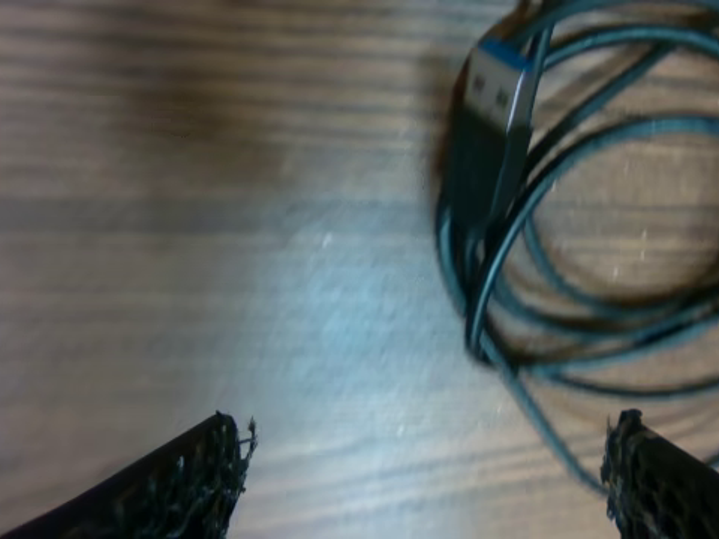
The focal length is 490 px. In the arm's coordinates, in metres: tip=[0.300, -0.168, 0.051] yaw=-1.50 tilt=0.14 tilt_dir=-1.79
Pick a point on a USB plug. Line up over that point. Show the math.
USB plug: at (492, 132)
Where the gripper would land: (402, 291)
Gap right in the image ≈ 0.017 m
Gap up in the image ≈ 0.053 m
Image right, in the arm's axes = (cos(yaw), sin(yaw)) = (cos(-1.50), sin(-1.50)) = (0.071, -0.997)
Image up, in the arm's axes = (-sin(yaw), cos(yaw)) = (0.997, 0.071)
Move = gap right * image right + gap up * image up = 0.017 * (0.071, -0.997) + 0.053 * (0.997, 0.071) = (0.054, -0.013) m
Target = tip + move = (0.300, -0.168) + (0.054, -0.013) = (0.354, -0.181) m
Distance to move = sqrt(0.054^2 + (-0.013)^2) = 0.056 m
Lined up before moving (within 0.02 m)? 0.056 >= 0.02, so no
